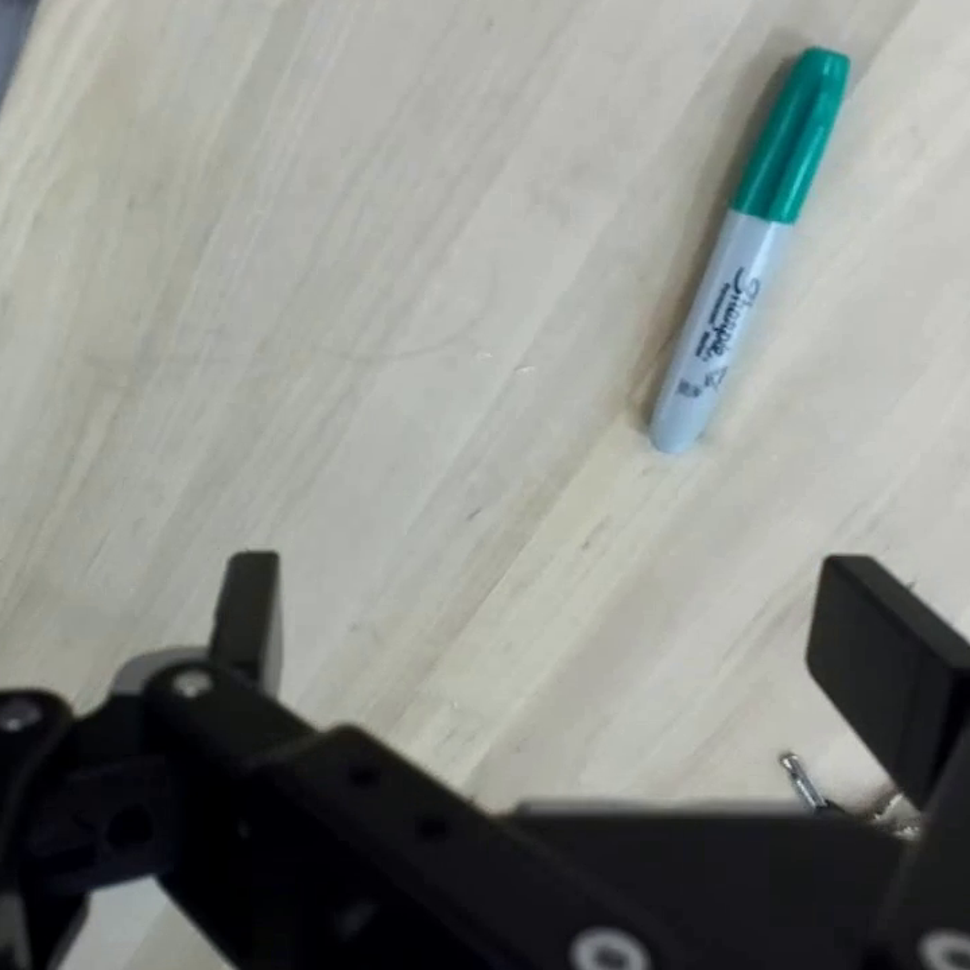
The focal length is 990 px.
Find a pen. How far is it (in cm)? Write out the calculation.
Position in the image: (806, 109)
Endpoints: (661, 450), (831, 51)
Span in pixels = √((831 - 661)² + (450 - 51)²) = 434 px
Actual span ≈ 13.4 cm
Depth = focal length · actual span / span in pixels = 990 · 13.4 / 434 = 30.6 cm
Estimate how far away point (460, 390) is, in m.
0.357
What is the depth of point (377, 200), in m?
0.328
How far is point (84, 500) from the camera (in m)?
0.382
